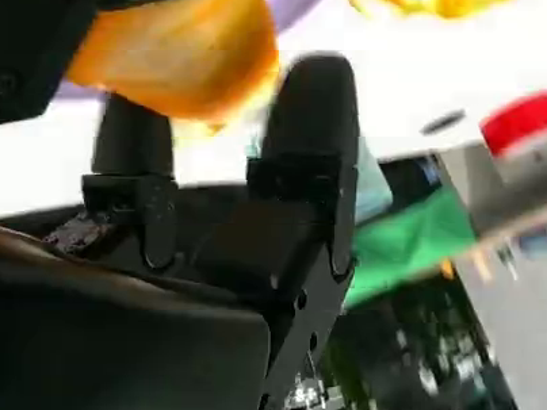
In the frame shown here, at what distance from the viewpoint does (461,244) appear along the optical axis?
3.732 ft

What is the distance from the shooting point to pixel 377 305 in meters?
2.31

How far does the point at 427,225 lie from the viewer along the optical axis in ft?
3.59

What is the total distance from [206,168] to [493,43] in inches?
10.54

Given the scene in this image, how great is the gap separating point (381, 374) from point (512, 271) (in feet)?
2.58

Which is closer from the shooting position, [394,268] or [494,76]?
[494,76]

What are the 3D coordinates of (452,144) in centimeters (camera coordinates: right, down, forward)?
(24.4, -8.3, 71.7)

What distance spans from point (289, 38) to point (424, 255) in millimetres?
854

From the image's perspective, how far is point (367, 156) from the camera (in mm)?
394

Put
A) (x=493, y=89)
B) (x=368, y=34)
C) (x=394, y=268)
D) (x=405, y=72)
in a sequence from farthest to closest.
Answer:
(x=394, y=268) → (x=493, y=89) → (x=405, y=72) → (x=368, y=34)

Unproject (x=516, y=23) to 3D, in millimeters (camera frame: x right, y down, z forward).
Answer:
(194, -145, 413)

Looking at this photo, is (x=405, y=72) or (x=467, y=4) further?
(x=405, y=72)

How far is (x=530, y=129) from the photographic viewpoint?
61.2 cm

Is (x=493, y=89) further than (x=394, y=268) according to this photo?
No

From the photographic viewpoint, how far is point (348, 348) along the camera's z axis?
7.384 ft

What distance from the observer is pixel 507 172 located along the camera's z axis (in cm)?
200.9

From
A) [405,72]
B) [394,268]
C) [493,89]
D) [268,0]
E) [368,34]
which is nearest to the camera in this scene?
[268,0]

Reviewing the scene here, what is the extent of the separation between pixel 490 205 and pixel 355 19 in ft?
6.30

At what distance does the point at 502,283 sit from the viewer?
2481 mm

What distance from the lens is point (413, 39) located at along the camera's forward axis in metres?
0.38

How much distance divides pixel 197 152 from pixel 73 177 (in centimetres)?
9.8

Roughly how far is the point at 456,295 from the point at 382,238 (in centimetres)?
306.6

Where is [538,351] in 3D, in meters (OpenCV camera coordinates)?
(1.221, 0.675, 2.446)
